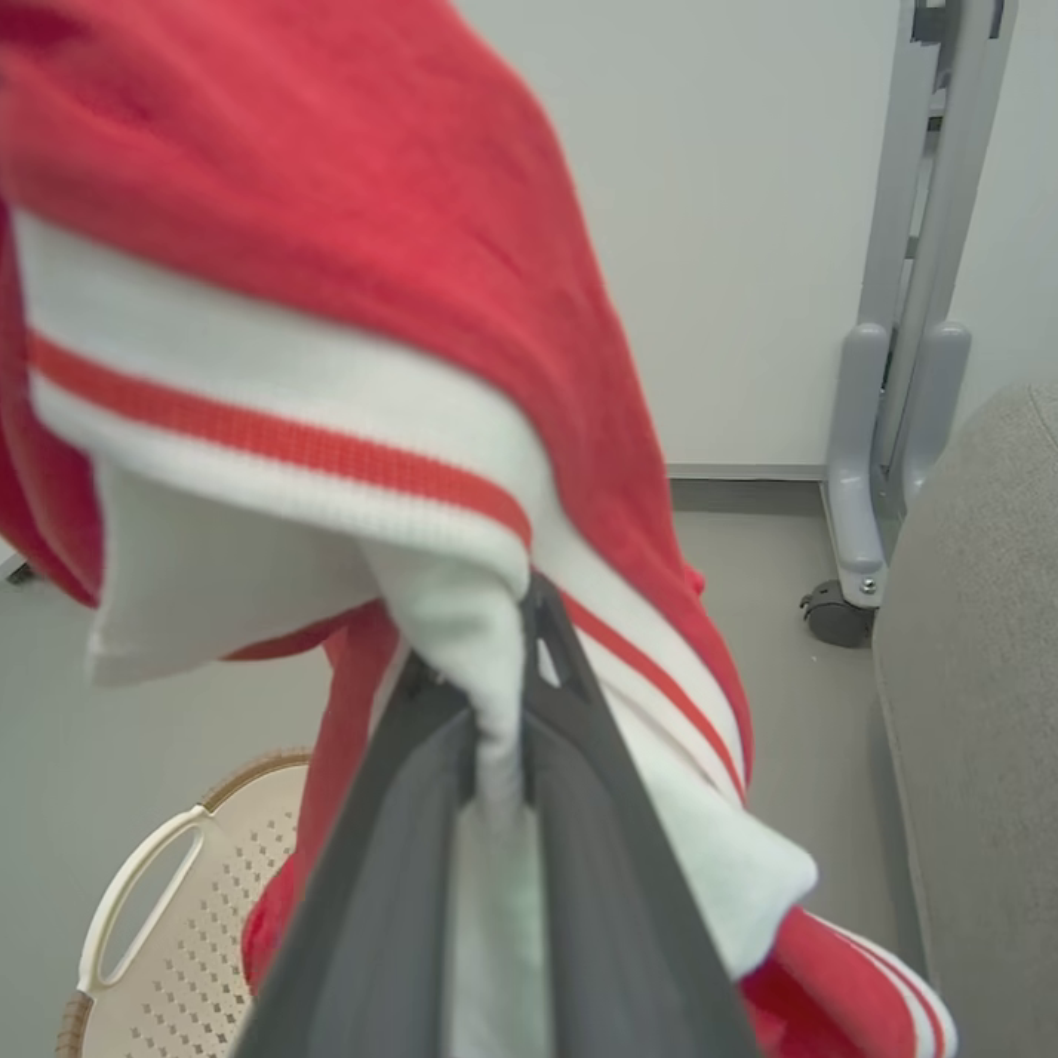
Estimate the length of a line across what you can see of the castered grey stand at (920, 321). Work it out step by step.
Physical size ≈ 9.3 cm
Edge pixels: (858, 312), (965, 328)
Apparent size = √((965 − 858)² + (328 − 312)²) = 108 px
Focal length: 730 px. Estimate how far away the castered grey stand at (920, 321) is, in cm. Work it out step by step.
Depth = focal length × physical size ÷ apparent size = 730 × 9.3 ÷ 108 = 62.9 cm
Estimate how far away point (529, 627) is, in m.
0.085
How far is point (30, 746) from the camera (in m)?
0.741
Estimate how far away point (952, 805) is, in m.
0.344
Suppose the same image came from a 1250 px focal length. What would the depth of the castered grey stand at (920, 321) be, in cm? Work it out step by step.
Depth = focal length × physical size ÷ apparent size = 1250 × 9.3 ÷ 108 = 107.6 cm
